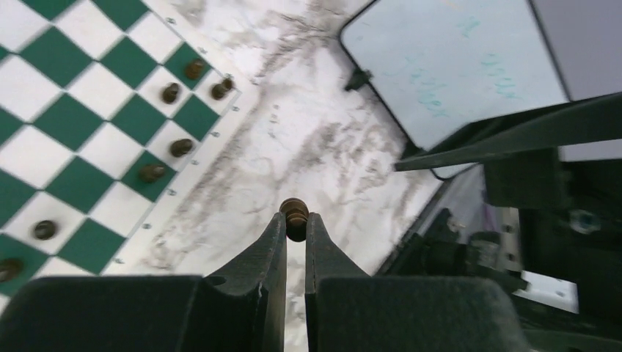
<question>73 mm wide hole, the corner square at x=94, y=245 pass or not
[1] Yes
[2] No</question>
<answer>1</answer>
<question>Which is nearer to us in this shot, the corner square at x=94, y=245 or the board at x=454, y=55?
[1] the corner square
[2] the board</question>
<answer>1</answer>
